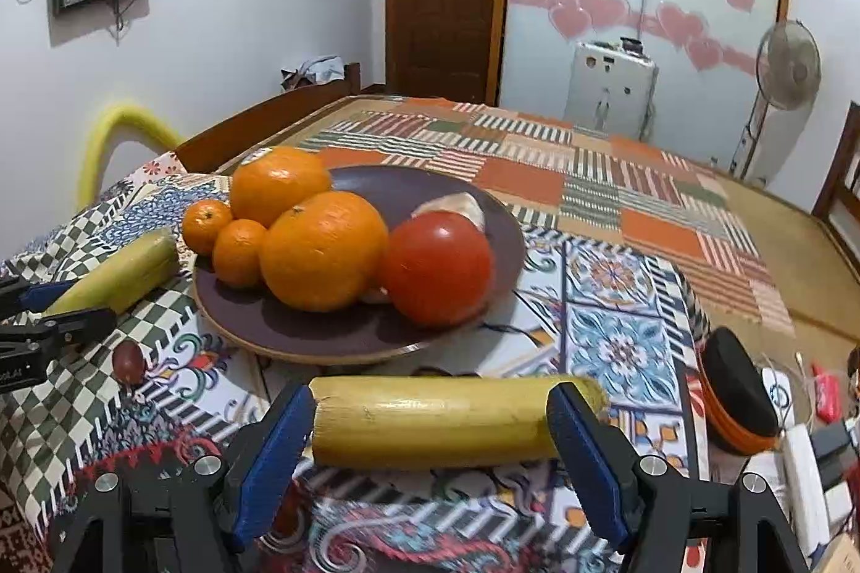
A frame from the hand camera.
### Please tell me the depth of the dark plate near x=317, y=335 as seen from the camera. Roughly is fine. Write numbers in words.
seventeen centimetres

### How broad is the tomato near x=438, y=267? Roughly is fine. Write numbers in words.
five centimetres

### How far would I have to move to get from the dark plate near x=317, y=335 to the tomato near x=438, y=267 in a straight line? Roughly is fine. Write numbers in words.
seven centimetres

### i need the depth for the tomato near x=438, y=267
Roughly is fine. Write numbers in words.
fifteen centimetres

